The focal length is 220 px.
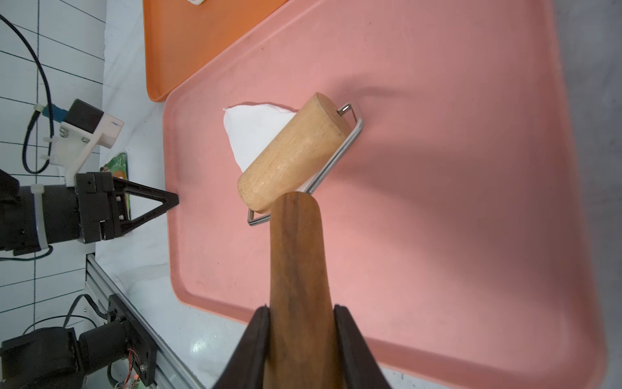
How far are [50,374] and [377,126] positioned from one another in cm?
48.7

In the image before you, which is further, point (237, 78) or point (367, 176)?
point (237, 78)

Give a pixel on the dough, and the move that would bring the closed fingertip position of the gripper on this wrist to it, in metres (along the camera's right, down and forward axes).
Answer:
(250, 131), offset (-0.054, -0.109, 0.123)

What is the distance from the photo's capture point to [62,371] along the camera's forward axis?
296mm

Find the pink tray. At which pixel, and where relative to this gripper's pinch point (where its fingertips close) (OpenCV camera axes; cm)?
[437,169], offset (8.2, -6.5, 3.8)

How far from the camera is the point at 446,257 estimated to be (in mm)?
132

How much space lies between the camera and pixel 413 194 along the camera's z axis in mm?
141

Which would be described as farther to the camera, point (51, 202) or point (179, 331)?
point (179, 331)

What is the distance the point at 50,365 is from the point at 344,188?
0.443 metres

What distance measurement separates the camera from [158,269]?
0.339 m

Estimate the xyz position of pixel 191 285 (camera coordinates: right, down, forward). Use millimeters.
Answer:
(-146, 111, 285)

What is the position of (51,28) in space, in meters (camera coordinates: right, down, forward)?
(-0.550, -0.340, 0.474)

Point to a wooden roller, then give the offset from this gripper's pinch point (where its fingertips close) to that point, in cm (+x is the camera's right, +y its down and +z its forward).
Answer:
(295, 151), offset (-0.6, -7.7, 5.1)

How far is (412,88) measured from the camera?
14.1cm

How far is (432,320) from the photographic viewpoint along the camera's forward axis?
0.136m

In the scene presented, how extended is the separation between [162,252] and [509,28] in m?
0.422

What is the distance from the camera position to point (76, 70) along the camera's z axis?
51.0cm

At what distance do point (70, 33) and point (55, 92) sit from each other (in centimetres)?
13.0

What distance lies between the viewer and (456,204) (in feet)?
0.421

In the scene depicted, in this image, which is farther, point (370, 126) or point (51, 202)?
point (51, 202)
